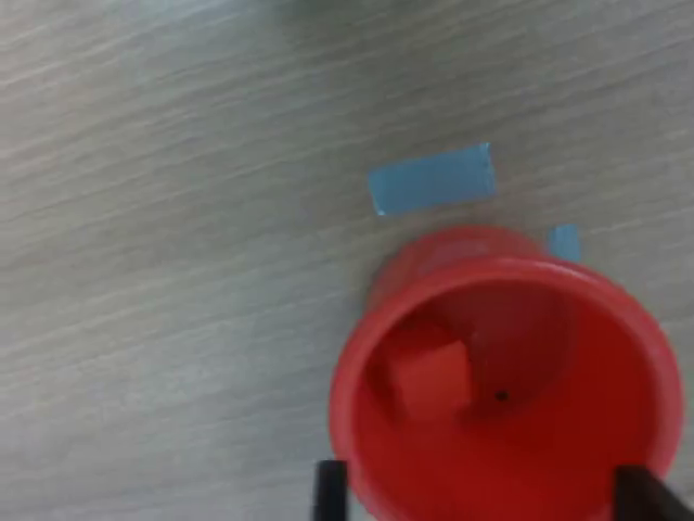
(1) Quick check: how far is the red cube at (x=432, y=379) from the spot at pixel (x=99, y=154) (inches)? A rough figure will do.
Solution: About 6 inches apart.
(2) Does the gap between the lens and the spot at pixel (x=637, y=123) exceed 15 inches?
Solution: no
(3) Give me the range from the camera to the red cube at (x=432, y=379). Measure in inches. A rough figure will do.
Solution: I'd say 9 inches.
